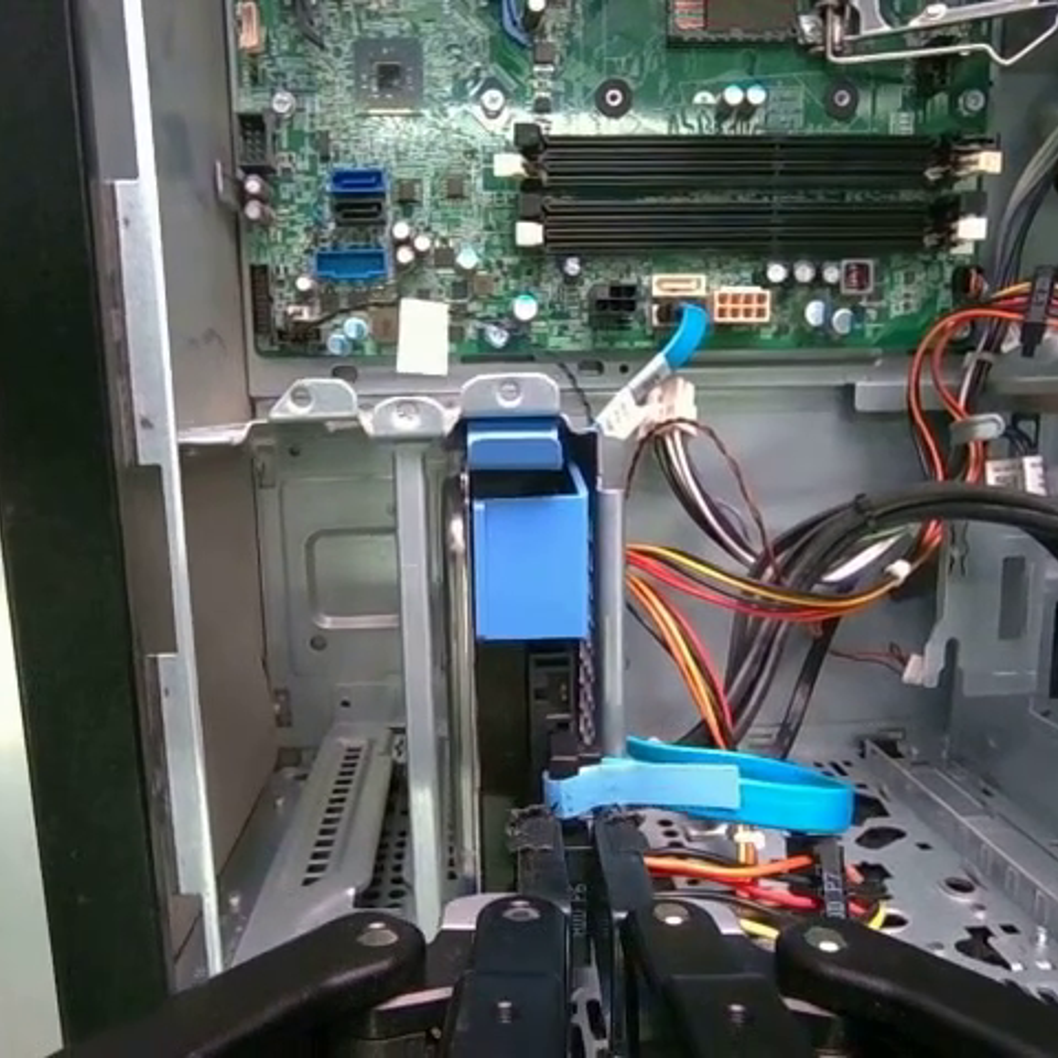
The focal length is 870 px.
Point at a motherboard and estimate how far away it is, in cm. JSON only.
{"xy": [552, 170], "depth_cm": 27.9}
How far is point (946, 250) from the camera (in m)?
0.30
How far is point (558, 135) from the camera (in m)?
0.28
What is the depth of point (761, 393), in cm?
31.1
